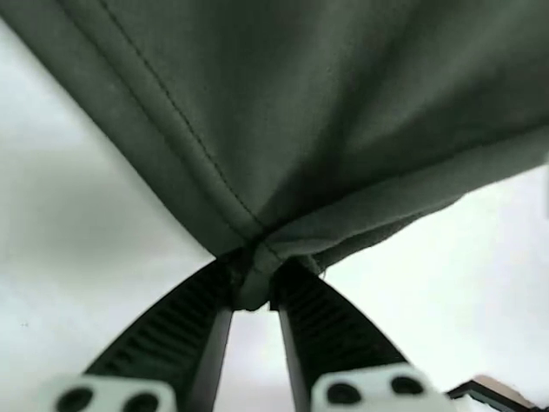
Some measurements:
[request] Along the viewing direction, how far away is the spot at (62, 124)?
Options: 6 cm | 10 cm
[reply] 10 cm
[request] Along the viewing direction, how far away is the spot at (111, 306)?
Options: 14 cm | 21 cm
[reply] 14 cm
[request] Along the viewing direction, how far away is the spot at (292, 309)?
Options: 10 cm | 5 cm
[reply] 10 cm
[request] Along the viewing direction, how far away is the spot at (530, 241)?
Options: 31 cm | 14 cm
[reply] 14 cm
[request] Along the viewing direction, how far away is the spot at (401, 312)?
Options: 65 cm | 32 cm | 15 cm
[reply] 15 cm
